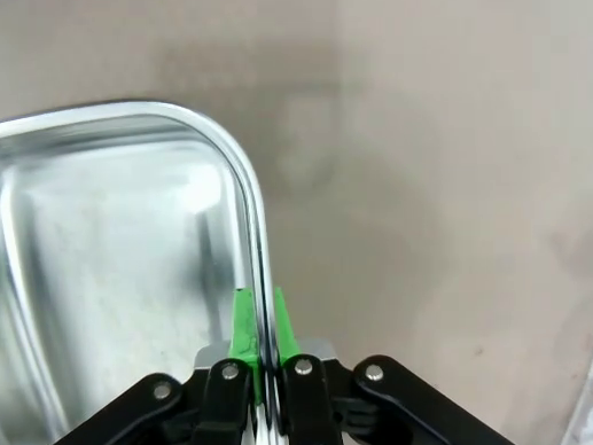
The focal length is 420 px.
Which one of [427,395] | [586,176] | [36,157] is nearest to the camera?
[427,395]

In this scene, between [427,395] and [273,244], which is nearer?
[427,395]

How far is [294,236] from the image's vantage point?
6.22 inches

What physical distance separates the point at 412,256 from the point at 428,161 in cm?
3.8

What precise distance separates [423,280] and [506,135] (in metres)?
0.070

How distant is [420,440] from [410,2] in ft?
0.496

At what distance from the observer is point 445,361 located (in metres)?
0.173

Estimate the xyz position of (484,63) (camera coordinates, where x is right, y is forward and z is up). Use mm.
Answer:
(78, 152, 65)

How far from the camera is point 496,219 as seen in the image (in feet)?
0.534

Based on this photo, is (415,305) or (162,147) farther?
(415,305)

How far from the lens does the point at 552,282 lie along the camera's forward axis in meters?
0.171

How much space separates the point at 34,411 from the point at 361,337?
0.159 metres

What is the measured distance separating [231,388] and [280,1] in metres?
0.133

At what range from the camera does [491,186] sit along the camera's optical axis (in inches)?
6.31

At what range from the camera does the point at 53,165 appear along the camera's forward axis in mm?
140

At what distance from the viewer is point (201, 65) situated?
144mm

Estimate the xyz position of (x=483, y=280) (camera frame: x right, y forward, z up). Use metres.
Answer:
(0.081, 0.167, -0.025)

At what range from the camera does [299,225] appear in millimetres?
157

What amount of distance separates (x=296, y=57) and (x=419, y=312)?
0.371 ft

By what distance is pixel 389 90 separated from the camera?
151mm

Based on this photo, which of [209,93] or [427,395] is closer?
[427,395]

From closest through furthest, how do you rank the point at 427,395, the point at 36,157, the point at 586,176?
the point at 427,395 → the point at 36,157 → the point at 586,176

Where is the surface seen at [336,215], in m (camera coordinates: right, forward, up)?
(0.015, 0.158, 0.003)
